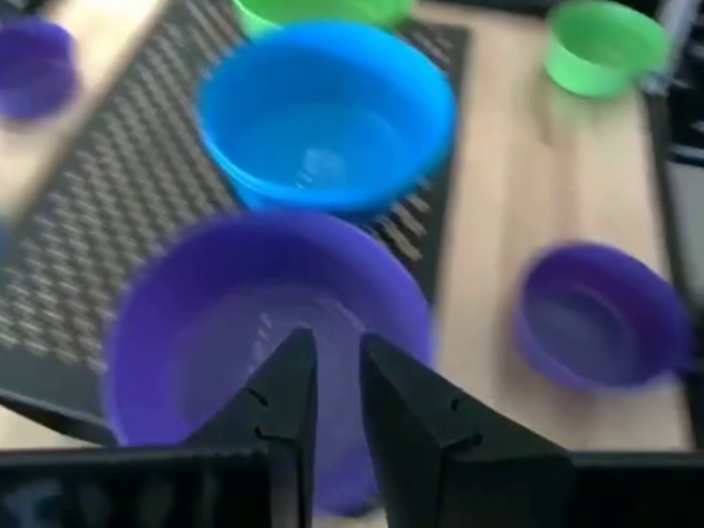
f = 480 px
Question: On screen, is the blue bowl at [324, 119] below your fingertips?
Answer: no

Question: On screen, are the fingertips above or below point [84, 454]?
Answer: above

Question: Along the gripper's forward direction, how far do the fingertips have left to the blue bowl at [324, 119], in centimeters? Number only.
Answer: 19

